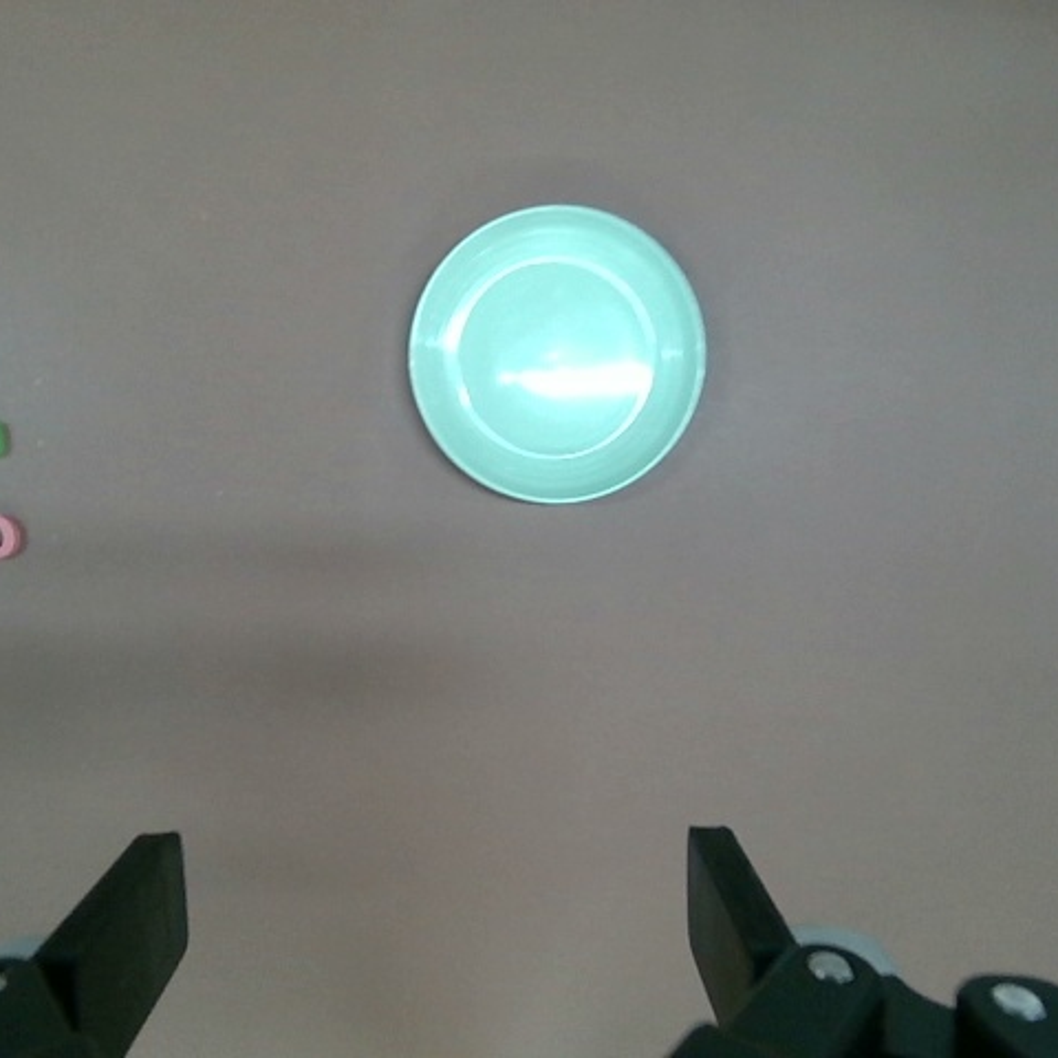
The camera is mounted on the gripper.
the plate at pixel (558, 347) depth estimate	0.591 m
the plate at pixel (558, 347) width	0.199 m
